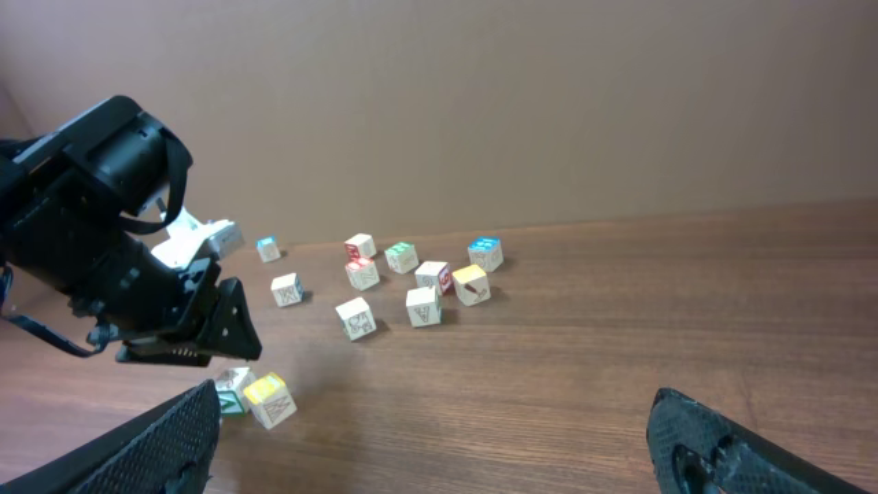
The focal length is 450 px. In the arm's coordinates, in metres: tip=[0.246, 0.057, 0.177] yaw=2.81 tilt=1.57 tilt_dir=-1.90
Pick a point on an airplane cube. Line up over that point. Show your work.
Airplane cube: at (421, 299)
Where the gripper would land: below the picture
Error right in the picture: about -0.051 m
Error up in the picture: about 0.319 m
Picture right, in the arm's axes = (cos(yaw), sin(yaw)) = (cos(2.81), sin(2.81)) = (-0.946, 0.326)
Picture up, in the arm's axes = (-sin(yaw), cos(yaw)) = (-0.326, -0.946)
Move = error right * picture right + error up * picture up = -0.051 * (-0.946, 0.326) + 0.319 * (-0.326, -0.946) = (-0.056, -0.318) m
Target = tip + move = (0.246, 0.057) + (-0.056, -0.318) = (0.190, -0.261) m
Length of the move = sqrt((-0.056)^2 + (-0.318)^2) = 0.323 m
Lined up before moving (within 0.02 m)? 0.323 >= 0.02, so no
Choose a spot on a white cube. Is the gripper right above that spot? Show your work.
White cube: at (354, 313)
Where the gripper would land: below the picture
Error right in the picture: about -0.121 m
Error up in the picture: about 0.314 m
Picture right, in the arm's axes = (cos(yaw), sin(yaw)) = (cos(2.81), sin(2.81)) = (-0.946, 0.326)
Picture up, in the arm's axes = (-sin(yaw), cos(yaw)) = (-0.326, -0.946)
Move = error right * picture right + error up * picture up = -0.121 * (-0.946, 0.326) + 0.314 * (-0.326, -0.946) = (0.012, -0.336) m
Target = tip + move = (0.246, 0.057) + (0.012, -0.336) = (0.258, -0.279) m
Length of the move = sqrt(0.012^2 + (-0.336)^2) = 0.336 m
Lined up (within 0.02 m)? 0.336 >= 0.02, so no
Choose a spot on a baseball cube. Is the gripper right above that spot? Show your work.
Baseball cube: at (471, 279)
Where the gripper would land: below the picture
Error right in the picture: about 0.002 m
Error up in the picture: about 0.344 m
Picture right, in the arm's axes = (cos(yaw), sin(yaw)) = (cos(2.81), sin(2.81)) = (-0.946, 0.326)
Picture up, in the arm's axes = (-sin(yaw), cos(yaw)) = (-0.326, -0.946)
Move = error right * picture right + error up * picture up = 0.002 * (-0.946, 0.326) + 0.344 * (-0.326, -0.946) = (-0.114, -0.325) m
Target = tip + move = (0.246, 0.057) + (-0.114, -0.325) = (0.132, -0.268) m
Length of the move = sqrt((-0.114)^2 + (-0.325)^2) = 0.344 m
Lined up (within 0.02 m)? 0.344 >= 0.02, so no
